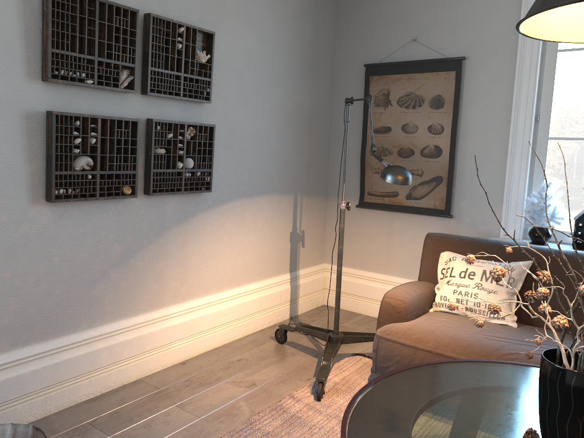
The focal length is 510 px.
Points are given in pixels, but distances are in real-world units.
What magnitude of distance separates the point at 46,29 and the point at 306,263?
2594mm

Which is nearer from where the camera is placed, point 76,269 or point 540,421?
point 540,421

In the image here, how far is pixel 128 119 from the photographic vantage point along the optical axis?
2569mm

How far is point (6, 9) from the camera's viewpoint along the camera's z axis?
83.7 inches

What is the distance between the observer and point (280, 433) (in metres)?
2.31

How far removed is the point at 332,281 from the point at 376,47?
1935 mm

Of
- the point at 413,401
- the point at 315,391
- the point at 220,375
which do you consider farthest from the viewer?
the point at 220,375

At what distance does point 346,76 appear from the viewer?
13.5 ft

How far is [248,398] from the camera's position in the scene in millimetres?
2676

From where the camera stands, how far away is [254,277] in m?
3.65

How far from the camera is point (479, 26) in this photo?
3485 mm

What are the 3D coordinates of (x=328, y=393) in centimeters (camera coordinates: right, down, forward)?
(20, 95, 272)

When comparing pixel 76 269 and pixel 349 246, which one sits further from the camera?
pixel 349 246

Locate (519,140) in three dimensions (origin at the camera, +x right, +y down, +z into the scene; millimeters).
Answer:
(1519, -505, 3371)

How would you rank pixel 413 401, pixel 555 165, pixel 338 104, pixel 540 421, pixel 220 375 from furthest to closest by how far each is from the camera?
1. pixel 338 104
2. pixel 555 165
3. pixel 220 375
4. pixel 413 401
5. pixel 540 421

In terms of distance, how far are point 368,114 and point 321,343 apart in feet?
5.88

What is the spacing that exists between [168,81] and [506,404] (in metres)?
2.22

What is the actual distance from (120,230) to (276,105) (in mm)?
1520

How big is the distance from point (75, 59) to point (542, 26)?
1942mm

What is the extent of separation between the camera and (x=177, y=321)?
3.05 metres

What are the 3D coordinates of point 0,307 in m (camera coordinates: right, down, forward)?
(-1.29, 0.40, 2.24)

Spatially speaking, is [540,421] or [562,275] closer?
[540,421]

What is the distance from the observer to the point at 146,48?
2.65m
